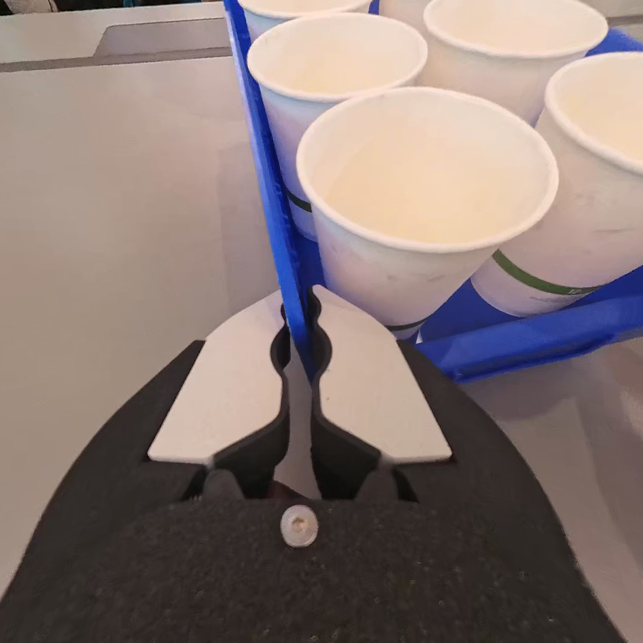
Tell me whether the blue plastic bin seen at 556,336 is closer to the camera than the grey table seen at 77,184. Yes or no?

Yes.

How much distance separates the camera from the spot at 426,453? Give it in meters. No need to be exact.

0.07

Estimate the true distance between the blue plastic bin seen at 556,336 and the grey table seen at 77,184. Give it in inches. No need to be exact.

15

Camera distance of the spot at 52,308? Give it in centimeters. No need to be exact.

21

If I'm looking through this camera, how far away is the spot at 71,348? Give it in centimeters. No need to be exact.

20

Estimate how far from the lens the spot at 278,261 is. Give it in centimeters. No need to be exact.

11

